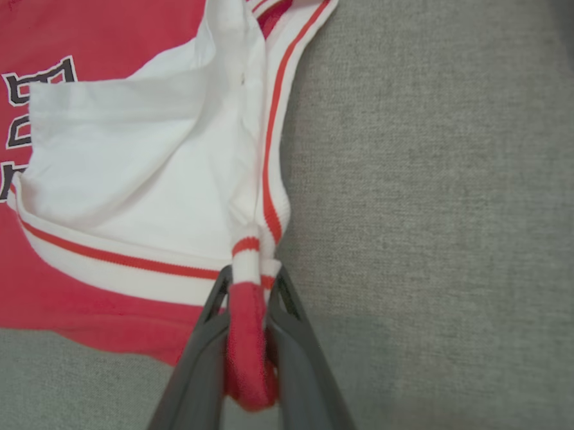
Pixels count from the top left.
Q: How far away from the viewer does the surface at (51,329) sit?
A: 13.3 cm.
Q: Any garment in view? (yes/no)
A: Yes.
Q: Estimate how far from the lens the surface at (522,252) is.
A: 10.6 cm.
